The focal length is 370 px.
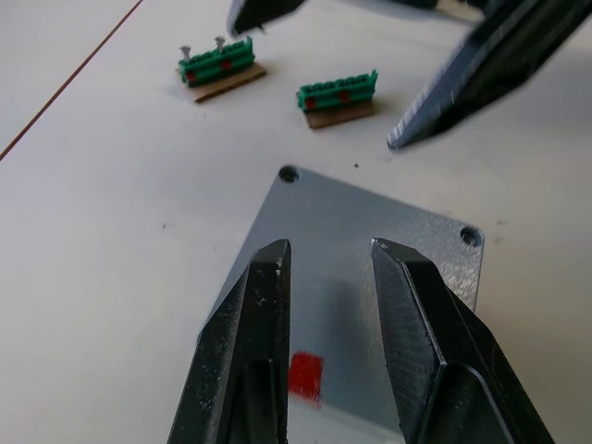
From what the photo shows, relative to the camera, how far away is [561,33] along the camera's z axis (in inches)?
3.41

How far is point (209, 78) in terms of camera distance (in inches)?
8.89

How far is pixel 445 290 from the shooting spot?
70 millimetres

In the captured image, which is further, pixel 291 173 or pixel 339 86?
pixel 339 86

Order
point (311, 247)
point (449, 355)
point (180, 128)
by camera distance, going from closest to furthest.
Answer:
point (449, 355)
point (311, 247)
point (180, 128)

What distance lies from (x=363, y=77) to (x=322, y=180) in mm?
120

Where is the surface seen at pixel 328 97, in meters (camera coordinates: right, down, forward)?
(0.019, -0.071, 0.213)

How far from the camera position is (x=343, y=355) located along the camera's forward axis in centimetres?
10.3

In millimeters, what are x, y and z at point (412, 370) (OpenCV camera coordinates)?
(22, 28, 69)

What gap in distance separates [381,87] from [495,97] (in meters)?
0.153

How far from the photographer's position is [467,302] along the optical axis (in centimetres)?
10.9

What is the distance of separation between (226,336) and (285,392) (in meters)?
0.015

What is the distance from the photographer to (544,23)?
8.7 cm

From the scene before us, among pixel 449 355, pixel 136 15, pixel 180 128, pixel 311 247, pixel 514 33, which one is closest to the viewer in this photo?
pixel 449 355

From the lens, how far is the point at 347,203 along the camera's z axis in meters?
0.120

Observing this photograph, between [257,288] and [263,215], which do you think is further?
[263,215]

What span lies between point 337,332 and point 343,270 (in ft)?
0.060

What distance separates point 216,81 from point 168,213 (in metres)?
0.095

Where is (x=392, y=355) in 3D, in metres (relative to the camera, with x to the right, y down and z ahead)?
(0.021, 0.030, 0.081)

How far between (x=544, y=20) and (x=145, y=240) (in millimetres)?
171

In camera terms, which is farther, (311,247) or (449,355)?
(311,247)

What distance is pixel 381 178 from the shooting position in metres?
0.205

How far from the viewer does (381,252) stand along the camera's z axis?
3.86 inches
